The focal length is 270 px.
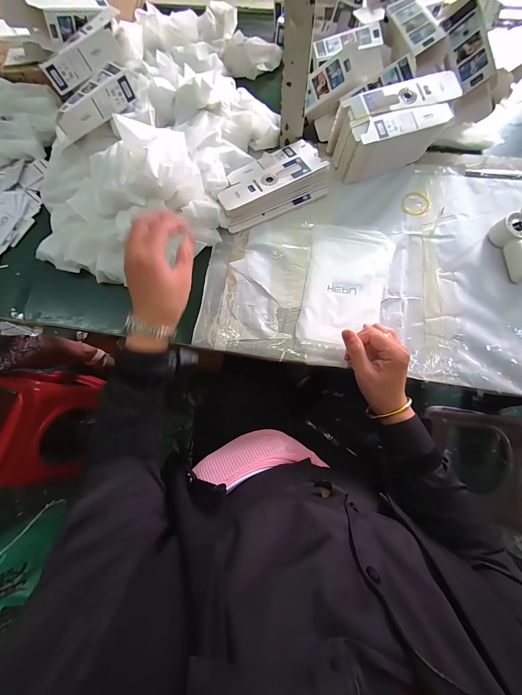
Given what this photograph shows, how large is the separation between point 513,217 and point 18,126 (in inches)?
36.24

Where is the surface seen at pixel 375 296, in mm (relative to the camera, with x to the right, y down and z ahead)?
(190, -86, 445)

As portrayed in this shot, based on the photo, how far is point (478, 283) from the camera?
1.475 feet

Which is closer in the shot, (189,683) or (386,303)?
(189,683)

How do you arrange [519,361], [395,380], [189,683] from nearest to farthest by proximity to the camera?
[189,683], [395,380], [519,361]

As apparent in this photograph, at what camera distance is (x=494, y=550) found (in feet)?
1.02

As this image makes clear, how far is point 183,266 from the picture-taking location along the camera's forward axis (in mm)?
336

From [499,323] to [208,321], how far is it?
1.532ft

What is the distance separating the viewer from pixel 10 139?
534 mm

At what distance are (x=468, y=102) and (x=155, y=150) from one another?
22.05 inches

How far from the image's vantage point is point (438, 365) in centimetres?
42.1

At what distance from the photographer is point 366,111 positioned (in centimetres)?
43.1

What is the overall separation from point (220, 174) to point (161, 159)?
0.354ft

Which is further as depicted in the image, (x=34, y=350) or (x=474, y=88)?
(x=34, y=350)

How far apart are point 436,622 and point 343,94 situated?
0.72 m

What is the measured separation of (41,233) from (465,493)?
819mm

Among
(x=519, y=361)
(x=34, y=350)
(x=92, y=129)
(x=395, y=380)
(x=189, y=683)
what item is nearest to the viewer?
(x=189, y=683)

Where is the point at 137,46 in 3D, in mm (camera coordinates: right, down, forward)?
(-238, -581, 516)

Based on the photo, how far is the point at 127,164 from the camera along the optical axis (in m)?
0.41

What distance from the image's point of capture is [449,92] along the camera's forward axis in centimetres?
44.2

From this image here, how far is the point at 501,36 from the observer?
0.63 metres

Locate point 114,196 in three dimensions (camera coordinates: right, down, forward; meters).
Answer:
(-0.222, -0.230, 0.407)

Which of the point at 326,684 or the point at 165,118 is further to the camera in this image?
the point at 165,118
